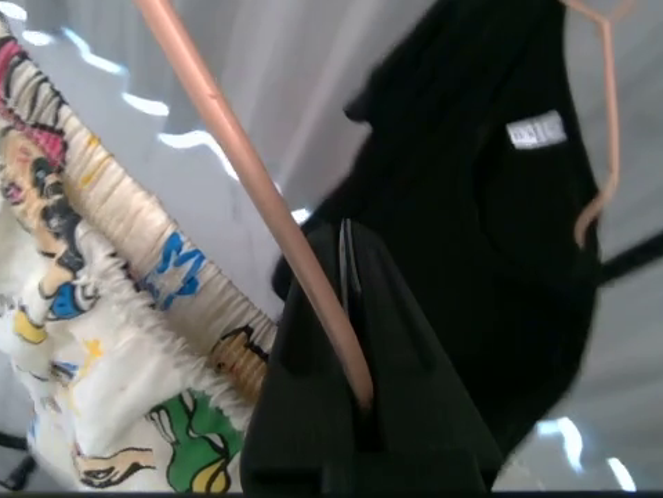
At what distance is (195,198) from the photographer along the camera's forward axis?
1.324m

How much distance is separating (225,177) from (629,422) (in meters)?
1.392

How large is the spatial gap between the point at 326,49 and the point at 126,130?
2.241 ft

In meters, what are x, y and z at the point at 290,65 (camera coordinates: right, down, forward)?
(-0.108, -0.477, 1.157)

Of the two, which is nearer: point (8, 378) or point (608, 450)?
point (8, 378)

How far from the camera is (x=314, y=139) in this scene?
4.080ft

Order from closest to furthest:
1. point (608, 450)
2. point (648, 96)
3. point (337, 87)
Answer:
point (648, 96), point (337, 87), point (608, 450)

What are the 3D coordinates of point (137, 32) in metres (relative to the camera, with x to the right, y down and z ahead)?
(-0.567, -0.632, 1.262)

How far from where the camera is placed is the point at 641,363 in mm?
1160

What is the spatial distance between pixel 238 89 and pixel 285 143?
0.206 metres

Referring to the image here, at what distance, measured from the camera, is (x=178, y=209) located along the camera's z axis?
1.290 m

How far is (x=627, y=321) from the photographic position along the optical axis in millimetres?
1124

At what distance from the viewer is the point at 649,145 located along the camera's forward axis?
0.835 m

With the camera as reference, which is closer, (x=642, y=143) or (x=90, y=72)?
(x=642, y=143)

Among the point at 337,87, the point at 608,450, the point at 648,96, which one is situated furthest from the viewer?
the point at 608,450

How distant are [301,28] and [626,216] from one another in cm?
82.5

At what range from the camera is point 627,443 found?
139.2cm

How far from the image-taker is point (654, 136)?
32.34 inches

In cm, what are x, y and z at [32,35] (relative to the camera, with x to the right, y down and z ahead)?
(-95.6, -68.3, 135.4)

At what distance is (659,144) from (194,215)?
3.598 feet

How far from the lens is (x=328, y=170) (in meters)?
1.335

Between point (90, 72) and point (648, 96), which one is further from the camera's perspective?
point (90, 72)

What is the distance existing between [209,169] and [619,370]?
128.6 centimetres
